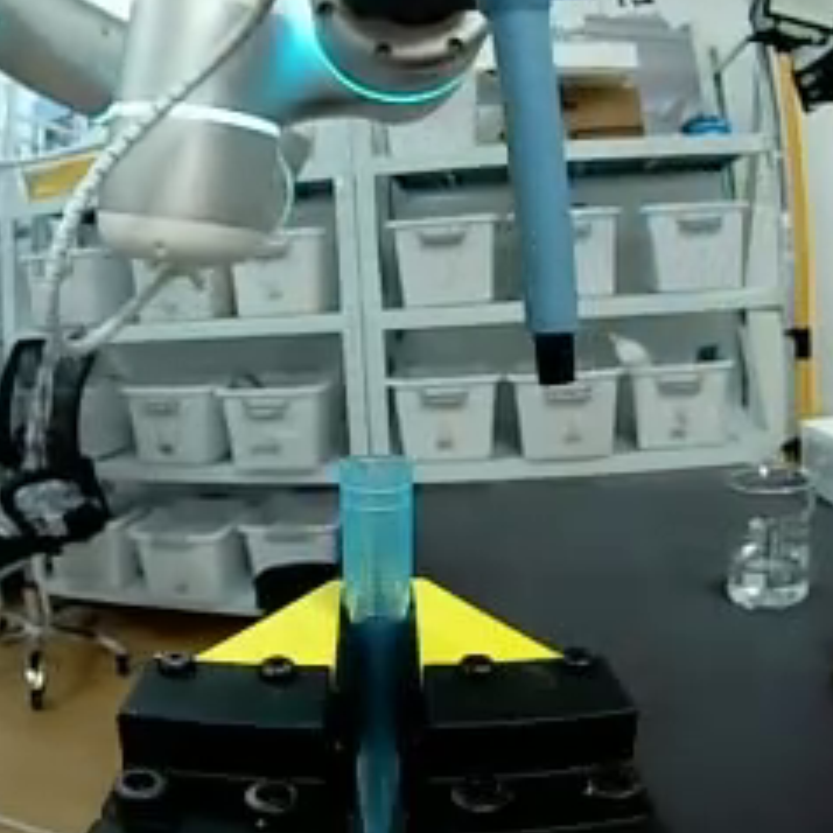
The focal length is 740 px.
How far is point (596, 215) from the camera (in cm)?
186.6
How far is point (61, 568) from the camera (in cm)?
219.5
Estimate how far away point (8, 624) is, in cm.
199.2
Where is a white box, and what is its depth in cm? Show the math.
Location: (278, 414)
Edges: (225, 423), (334, 423)
Apparent size = 334 - 225 = 109 px
Physical size ≈ 29.9 cm
Depth = focal length · physical size / apparent size = 740 · 29.9 / 109 = 203.0 cm
